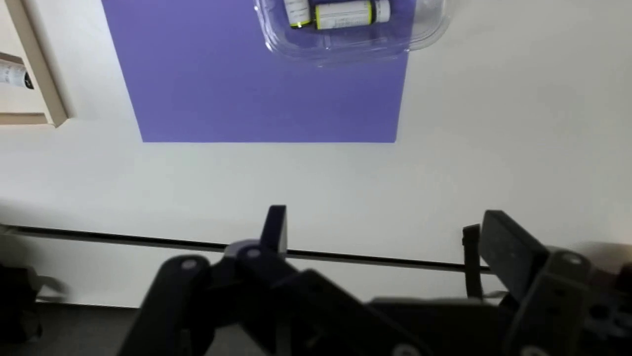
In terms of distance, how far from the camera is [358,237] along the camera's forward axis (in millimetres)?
577

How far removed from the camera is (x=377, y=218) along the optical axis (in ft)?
1.831

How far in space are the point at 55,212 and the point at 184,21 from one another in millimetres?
345

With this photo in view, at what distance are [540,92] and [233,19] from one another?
38.4 centimetres

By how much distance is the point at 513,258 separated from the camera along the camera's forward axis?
13.4cm

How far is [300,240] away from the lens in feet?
1.886

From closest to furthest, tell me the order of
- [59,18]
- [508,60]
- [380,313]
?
1. [380,313]
2. [59,18]
3. [508,60]

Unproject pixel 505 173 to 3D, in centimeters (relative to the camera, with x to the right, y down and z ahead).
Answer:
(27.0, -0.9, 52.4)

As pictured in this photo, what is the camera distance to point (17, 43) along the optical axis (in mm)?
375

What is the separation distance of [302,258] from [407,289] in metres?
0.201

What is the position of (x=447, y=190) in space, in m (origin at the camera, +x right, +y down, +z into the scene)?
(0.191, 0.015, 0.535)

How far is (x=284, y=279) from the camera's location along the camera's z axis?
3.81 inches

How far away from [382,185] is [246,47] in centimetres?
26.2

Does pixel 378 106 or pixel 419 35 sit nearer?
pixel 419 35

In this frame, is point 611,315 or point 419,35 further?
point 419,35

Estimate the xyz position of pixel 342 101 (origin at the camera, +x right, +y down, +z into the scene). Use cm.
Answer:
(3.0, -9.7, 45.0)

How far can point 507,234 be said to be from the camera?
0.138 metres

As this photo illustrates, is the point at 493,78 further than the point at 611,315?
Yes

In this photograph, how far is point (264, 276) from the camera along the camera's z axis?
0.339ft

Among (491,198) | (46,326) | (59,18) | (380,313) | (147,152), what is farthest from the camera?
(46,326)

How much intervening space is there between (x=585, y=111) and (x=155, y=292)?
1.840 feet

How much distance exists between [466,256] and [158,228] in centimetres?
49.6

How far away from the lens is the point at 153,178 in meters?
0.497
